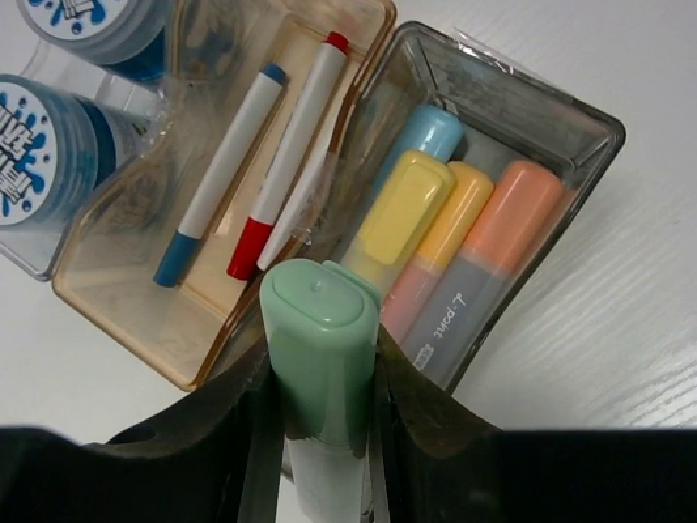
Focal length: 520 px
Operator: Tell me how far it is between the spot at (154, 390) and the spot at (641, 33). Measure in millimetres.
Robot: Roughly 288 millimetres.
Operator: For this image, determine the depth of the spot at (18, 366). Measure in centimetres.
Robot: Roughly 30.5 centimetres.
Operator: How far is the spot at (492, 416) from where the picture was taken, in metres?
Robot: Roughly 0.231 metres.
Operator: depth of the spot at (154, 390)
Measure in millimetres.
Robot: Roughly 280 millimetres.
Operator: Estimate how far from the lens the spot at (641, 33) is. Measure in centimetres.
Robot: Roughly 21.3 centimetres.
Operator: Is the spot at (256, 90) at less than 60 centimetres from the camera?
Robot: Yes.
